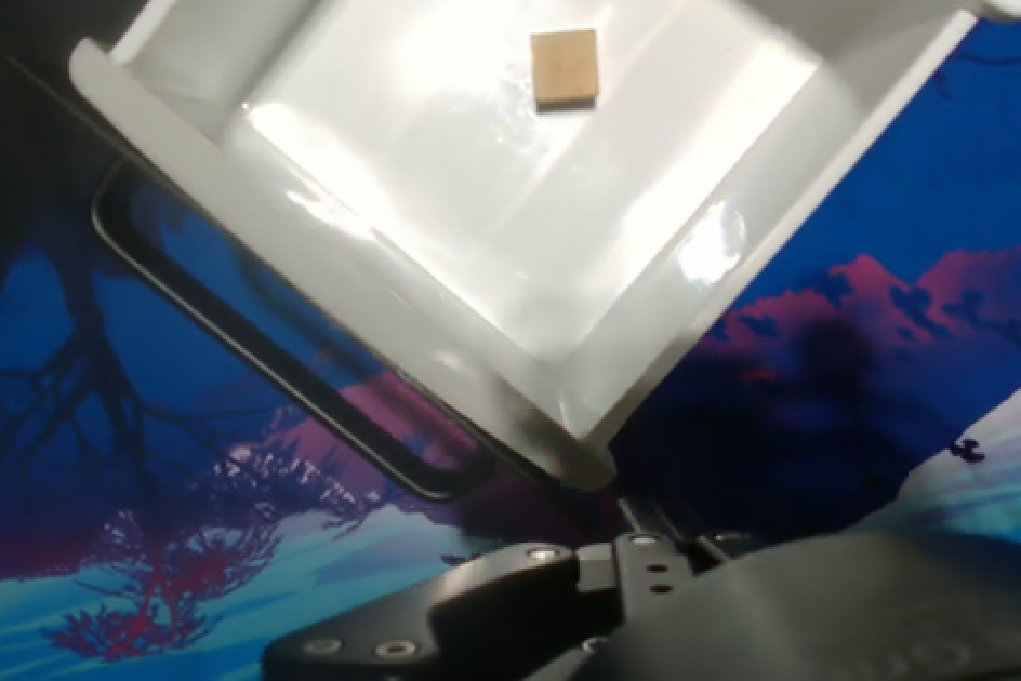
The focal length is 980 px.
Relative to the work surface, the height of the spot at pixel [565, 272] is 10.3 cm.
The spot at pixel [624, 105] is 10.4 cm above the work surface.
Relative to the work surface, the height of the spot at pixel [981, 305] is 0.0 cm.
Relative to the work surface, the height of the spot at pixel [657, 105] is 10.5 cm.
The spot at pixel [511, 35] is 10.3 cm above the work surface.
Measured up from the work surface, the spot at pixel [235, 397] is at 0.0 cm.
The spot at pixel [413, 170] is 10.2 cm above the work surface.
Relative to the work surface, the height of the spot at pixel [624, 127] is 10.4 cm.
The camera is 42.6 cm above the work surface.
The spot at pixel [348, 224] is 10.8 cm above the work surface.
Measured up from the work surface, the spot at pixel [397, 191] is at 10.2 cm.
